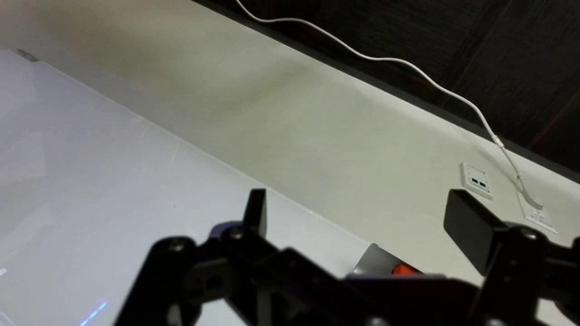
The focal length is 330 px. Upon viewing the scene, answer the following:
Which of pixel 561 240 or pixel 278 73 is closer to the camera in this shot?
pixel 561 240

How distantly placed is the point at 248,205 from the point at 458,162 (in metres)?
0.803

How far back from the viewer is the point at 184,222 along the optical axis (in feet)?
1.395

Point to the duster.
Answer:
(403, 270)

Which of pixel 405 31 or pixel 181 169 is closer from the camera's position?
pixel 181 169

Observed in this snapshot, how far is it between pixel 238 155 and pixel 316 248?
0.700ft

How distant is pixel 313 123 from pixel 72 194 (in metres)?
0.479

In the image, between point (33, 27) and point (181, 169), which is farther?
point (33, 27)

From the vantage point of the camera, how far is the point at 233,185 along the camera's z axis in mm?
506

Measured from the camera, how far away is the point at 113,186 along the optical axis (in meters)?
0.427

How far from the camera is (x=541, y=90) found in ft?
3.166

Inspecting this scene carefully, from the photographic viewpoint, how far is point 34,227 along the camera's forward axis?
0.351 metres

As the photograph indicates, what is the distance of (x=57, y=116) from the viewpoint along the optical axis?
48.5cm

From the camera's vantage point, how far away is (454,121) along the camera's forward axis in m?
1.068

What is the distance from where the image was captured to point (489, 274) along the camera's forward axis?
89mm

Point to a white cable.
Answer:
(385, 58)

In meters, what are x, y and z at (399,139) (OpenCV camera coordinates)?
(0.263, -0.062, 0.819)

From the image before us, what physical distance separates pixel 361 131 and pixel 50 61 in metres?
0.633

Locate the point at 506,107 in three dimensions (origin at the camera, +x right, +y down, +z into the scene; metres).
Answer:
(0.652, -0.175, 1.016)
